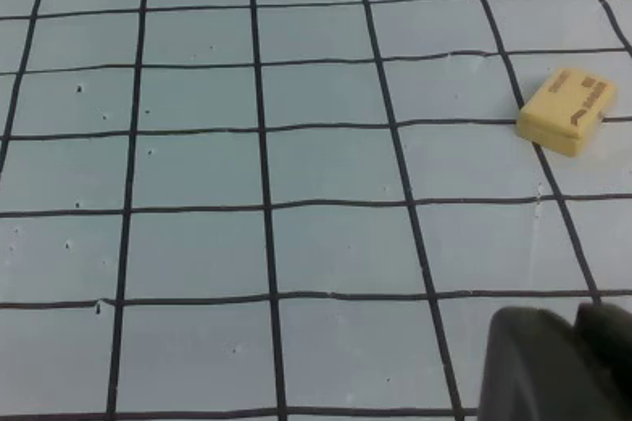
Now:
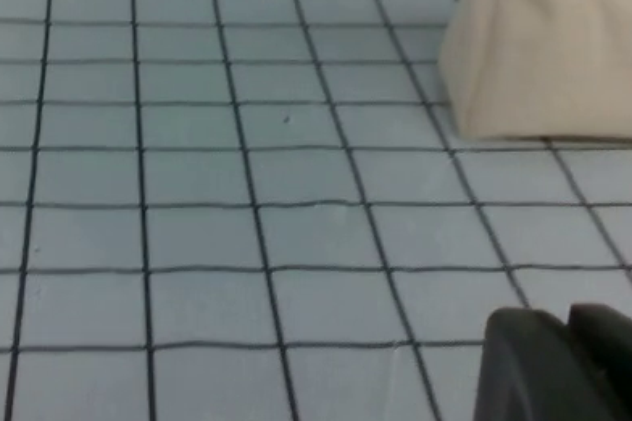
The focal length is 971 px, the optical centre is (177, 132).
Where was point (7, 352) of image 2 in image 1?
[118, 213]
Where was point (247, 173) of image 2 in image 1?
[370, 27]
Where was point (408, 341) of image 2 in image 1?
[552, 195]
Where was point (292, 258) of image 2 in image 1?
[421, 113]
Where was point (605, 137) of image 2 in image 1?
out of view
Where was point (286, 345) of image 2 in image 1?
[415, 202]
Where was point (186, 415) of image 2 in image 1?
[308, 275]
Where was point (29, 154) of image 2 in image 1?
[137, 15]
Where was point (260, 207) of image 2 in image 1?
[384, 61]
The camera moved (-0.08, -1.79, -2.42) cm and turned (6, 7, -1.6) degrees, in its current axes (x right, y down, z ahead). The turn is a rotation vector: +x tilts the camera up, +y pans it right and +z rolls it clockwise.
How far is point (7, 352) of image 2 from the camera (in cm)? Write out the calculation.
Match in image 1: (118, 213)
Lens distortion: small
With the camera's turn undone = (118, 213) rotated by (-6, -7, 1.6) degrees = (-8, 315)
Disparity in y = 315 - 352 = -37 px
Pixels from centre = 315 - 132 = 183 px
Depth = (focal length * move down - pixels from centre * move ahead) / disparity = (971 * (-1.79) - 183 * (-2.42)) / (-37) = (-1738.09 - (-442.86)) / (-37) = -1295.23 / (-37) = 35.0 cm
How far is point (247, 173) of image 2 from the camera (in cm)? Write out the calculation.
Match in image 1: (370, 27)
Lens distortion: small
With the camera's turn undone = (370, 27) rotated by (-6, -7, 1.6) degrees = (250, 134)
Disparity in y = 134 - 173 = -39 px
Pixels from centre = 134 - 132 = 2 px
Depth = (focal length * move down - pixels from centre * move ahead) / disparity = (971 * (-1.79) - 2 * (-2.42)) / (-39) = (-1738.09 - (-4.84)) / (-39) = -1733.25 / (-39) = 44.4 cm
